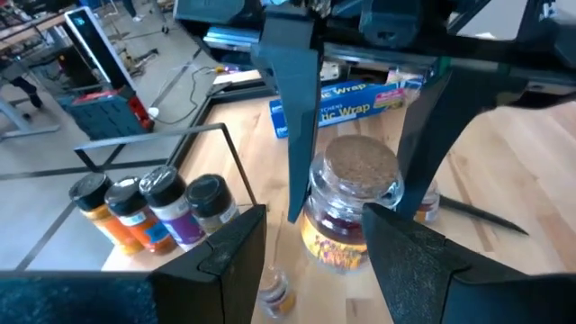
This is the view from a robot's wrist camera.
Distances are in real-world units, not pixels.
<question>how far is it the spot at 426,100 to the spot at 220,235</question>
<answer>10.3 cm</answer>
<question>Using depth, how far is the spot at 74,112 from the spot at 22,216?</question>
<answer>80.8 cm</answer>
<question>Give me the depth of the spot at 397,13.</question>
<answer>10.7 cm</answer>
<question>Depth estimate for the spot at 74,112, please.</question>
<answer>221.4 cm</answer>
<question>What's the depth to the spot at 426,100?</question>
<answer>12.6 cm</answer>
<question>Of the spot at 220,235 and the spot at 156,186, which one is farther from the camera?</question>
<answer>the spot at 156,186</answer>
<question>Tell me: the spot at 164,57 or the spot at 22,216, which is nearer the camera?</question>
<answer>the spot at 22,216</answer>
